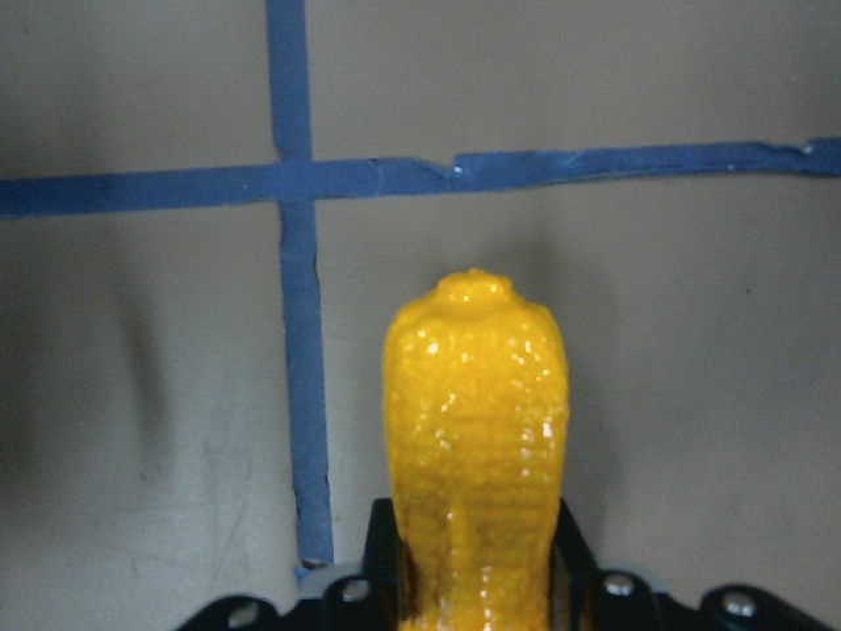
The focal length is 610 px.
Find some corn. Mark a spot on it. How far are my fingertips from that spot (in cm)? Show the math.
Where the fingertips would meet: pixel (469, 539), depth ≈ 16.0 cm
Corn: pixel (475, 362), depth ≈ 13.3 cm
Forward = object depth − fingertip depth = 13.3 − 16.0 = -2.7 cm
Right of the fingertips ≈ -0.1 cm
Down from the fingertips ≈ -4.9 cm
Total distance = √(forward² + right² + down²) = √((-2.7)² + (-0.1)² + (-4.9)²) = 5.6 cm
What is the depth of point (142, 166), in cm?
15.8
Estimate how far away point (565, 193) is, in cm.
15.5
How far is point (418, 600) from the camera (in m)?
0.14
